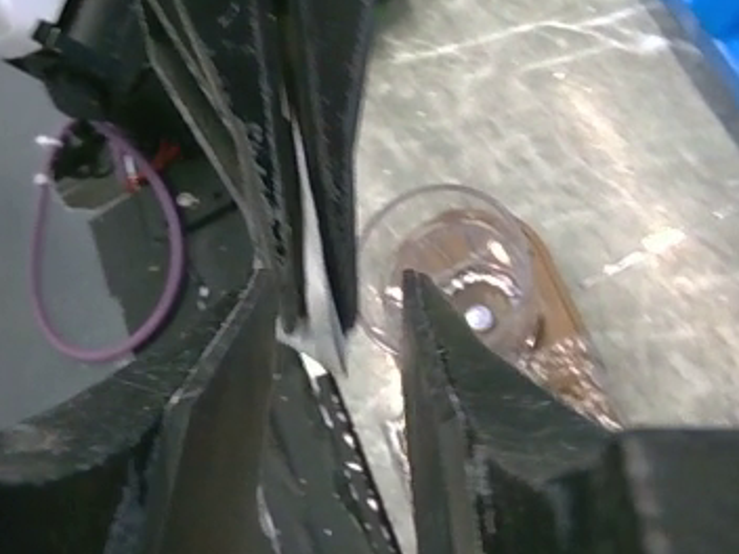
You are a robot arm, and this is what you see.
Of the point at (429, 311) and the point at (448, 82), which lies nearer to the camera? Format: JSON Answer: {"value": "point at (429, 311)"}
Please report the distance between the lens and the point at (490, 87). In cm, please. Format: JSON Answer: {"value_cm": 51.8}
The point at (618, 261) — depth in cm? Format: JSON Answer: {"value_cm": 46.2}
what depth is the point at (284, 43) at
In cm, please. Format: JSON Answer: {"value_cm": 14.1}
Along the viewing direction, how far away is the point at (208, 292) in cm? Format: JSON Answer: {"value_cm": 54.3}
